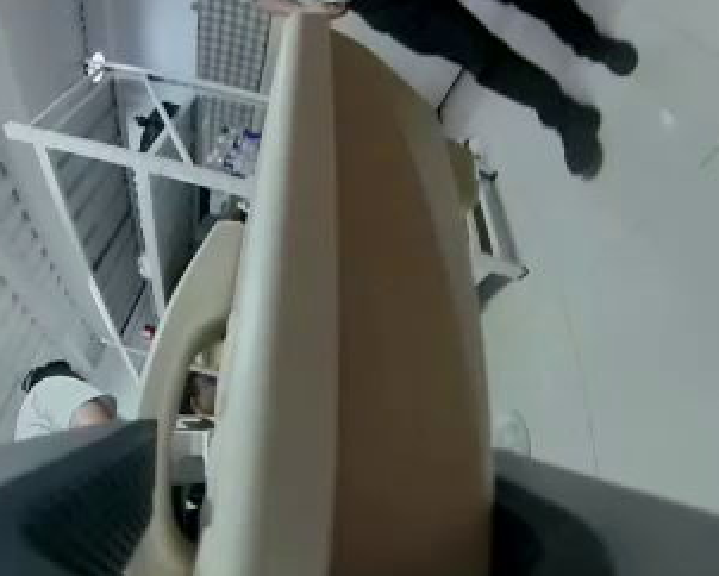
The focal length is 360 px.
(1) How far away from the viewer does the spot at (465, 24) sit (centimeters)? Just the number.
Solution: 108
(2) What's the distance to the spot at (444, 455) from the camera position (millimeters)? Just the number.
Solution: 70
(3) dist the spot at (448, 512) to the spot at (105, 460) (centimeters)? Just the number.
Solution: 7
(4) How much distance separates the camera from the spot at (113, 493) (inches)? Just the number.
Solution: 3
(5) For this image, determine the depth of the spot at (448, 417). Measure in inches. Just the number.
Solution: 3
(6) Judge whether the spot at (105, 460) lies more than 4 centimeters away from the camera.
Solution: yes
